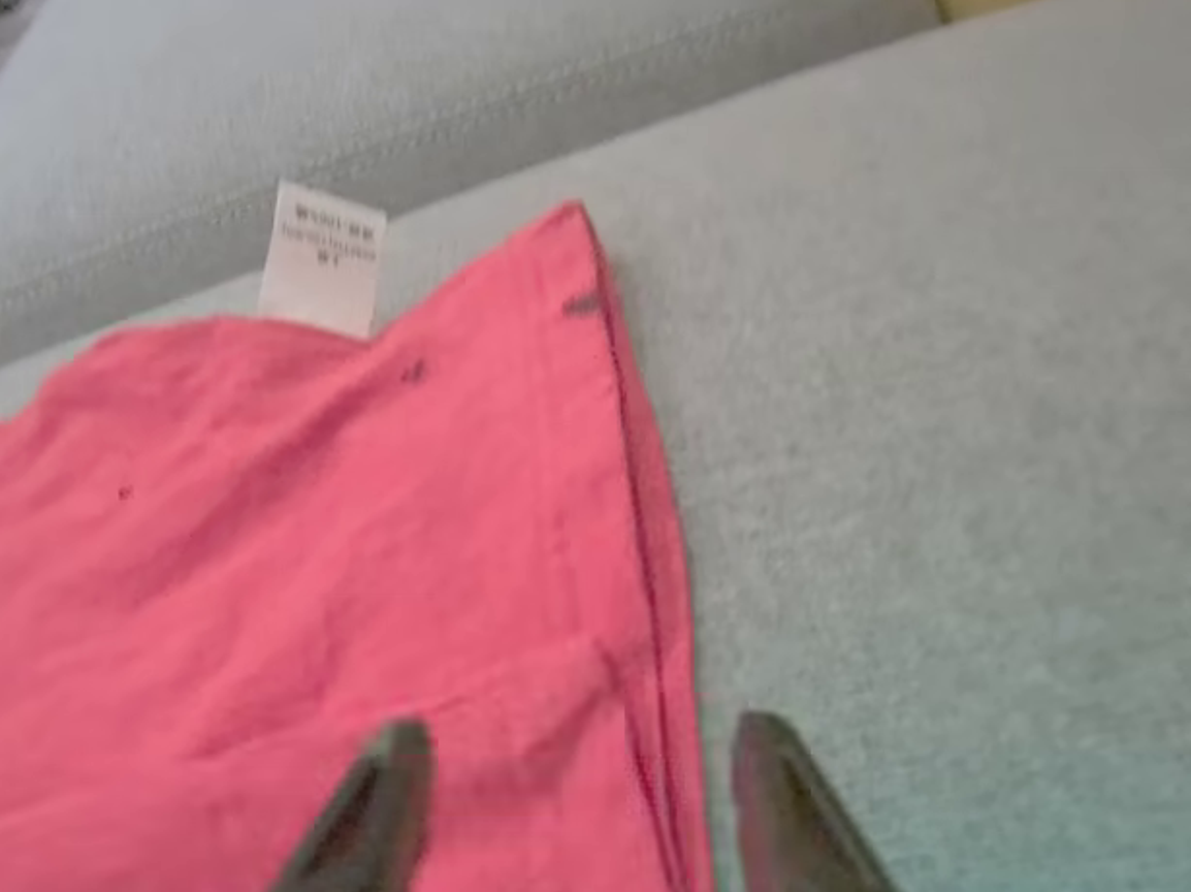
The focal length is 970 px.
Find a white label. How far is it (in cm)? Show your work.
Location: (324, 237)
Edge pixels: (313, 324), (336, 198)
Size in the image = sqrt((336 - 313)**2 + (324 - 198)**2) = 128 px
Actual size ~ 3.0 cm
Depth = focal length * actual size / size in the image = 970 * 3.0 / 128 = 22.7 cm
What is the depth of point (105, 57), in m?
0.543
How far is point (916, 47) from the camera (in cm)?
25.7
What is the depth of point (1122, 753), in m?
0.124
